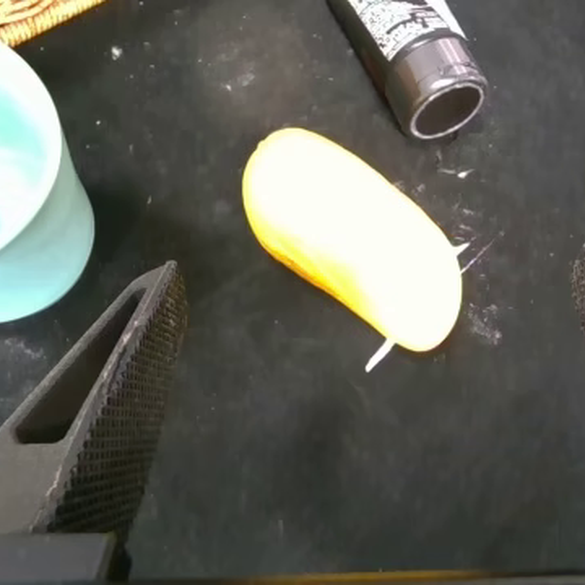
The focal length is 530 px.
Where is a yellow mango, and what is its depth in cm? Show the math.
Position in the image: (337, 225)
Endpoints: (250, 160), (459, 309)
Size in pixels = √((459 - 250)² + (309 - 160)²) = 257 px
Actual size ≈ 11.5 cm
Depth = focal length · actual size / size in pixels = 530 · 11.5 / 257 = 23.7 cm
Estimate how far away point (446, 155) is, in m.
0.299
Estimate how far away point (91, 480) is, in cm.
7.3
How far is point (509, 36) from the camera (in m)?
0.332
